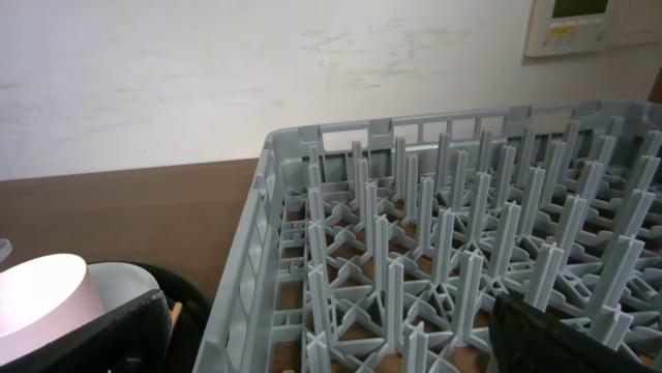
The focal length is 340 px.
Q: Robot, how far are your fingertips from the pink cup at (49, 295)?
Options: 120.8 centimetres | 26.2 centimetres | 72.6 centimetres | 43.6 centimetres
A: 26.2 centimetres
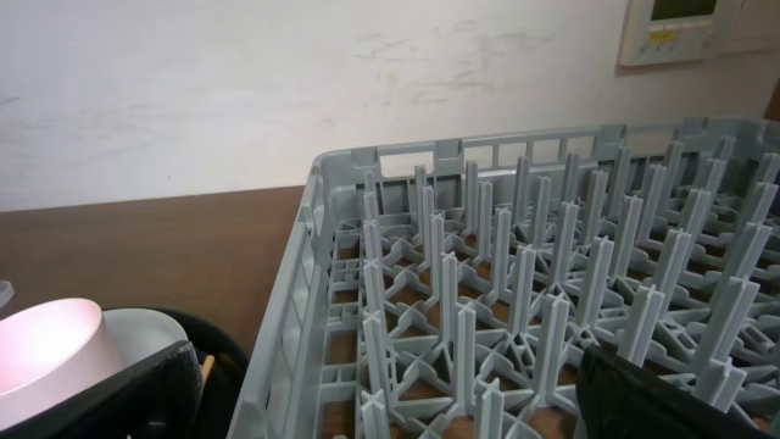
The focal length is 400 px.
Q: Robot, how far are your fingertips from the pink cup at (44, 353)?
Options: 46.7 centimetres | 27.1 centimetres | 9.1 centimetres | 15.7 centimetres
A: 27.1 centimetres
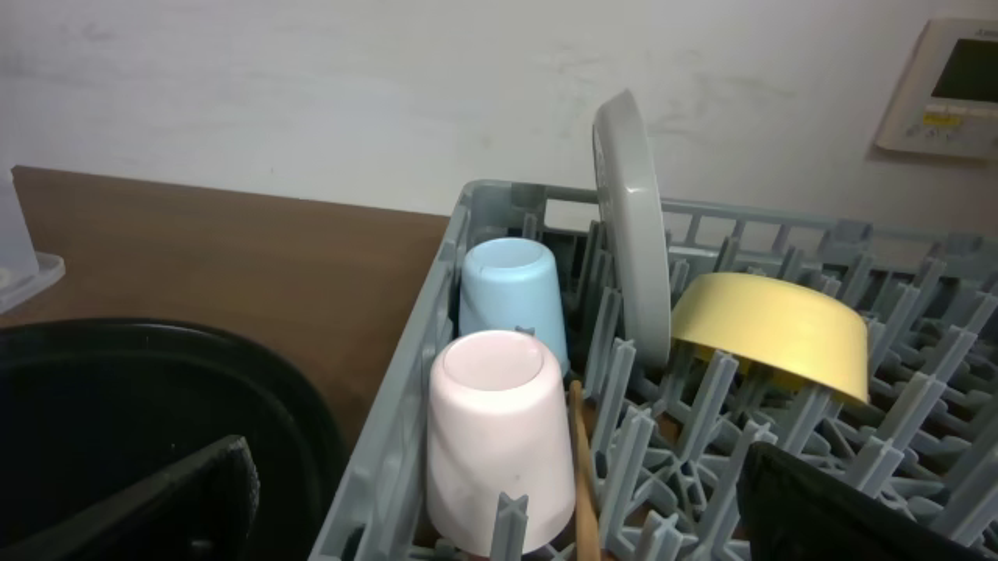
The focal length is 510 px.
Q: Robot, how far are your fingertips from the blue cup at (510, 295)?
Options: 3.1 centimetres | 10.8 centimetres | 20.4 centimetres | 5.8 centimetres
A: 20.4 centimetres
